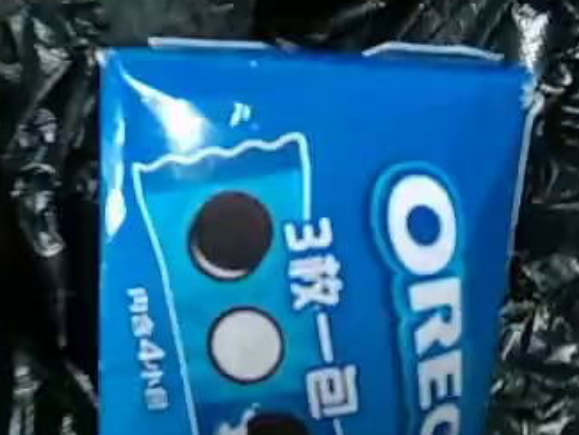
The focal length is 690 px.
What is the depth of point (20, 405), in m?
0.25
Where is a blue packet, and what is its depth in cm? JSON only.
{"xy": [310, 207], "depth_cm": 8.5}
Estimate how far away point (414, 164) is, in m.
0.09
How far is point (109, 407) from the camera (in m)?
0.09
